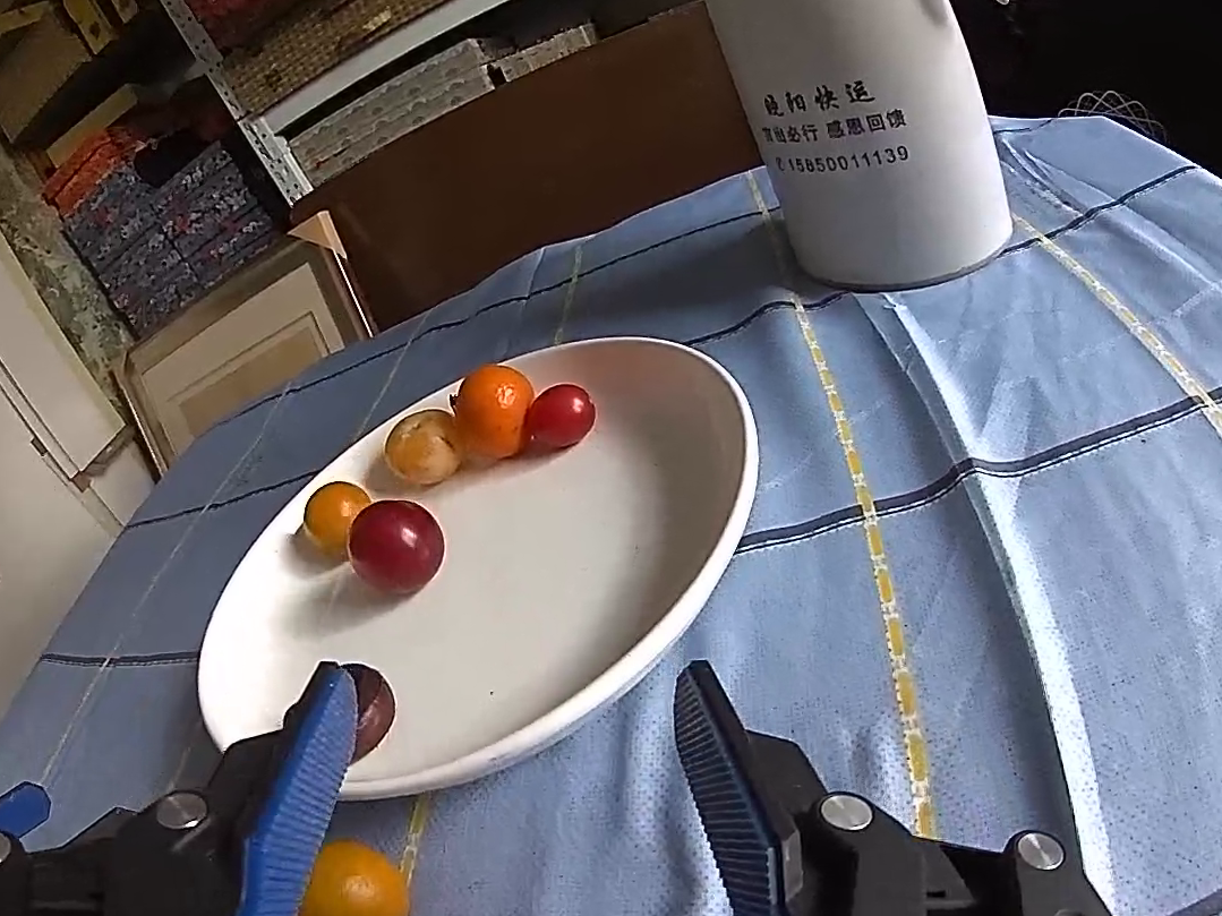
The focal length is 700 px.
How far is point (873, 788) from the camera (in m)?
0.151
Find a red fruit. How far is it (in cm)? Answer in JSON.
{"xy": [396, 542], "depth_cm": 27.9}
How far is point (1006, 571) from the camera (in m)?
0.171
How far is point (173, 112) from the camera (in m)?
1.366
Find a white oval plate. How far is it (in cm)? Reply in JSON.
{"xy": [584, 558], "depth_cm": 26.9}
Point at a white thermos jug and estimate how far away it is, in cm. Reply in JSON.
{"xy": [830, 11], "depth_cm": 24.0}
